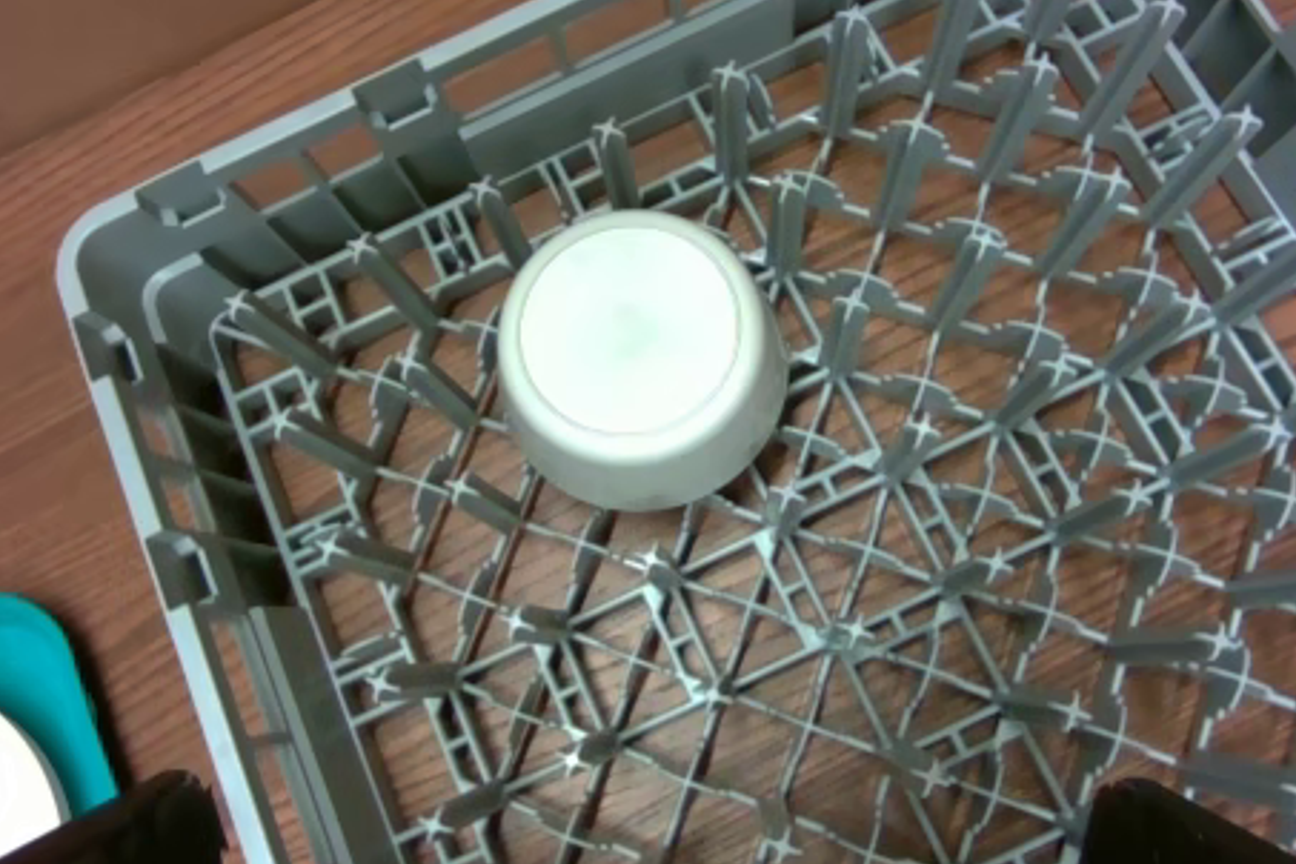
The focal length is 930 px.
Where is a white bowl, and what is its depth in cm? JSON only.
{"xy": [642, 350], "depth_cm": 33.4}
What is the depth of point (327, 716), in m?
0.382
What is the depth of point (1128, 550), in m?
0.377
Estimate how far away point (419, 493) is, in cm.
41.7
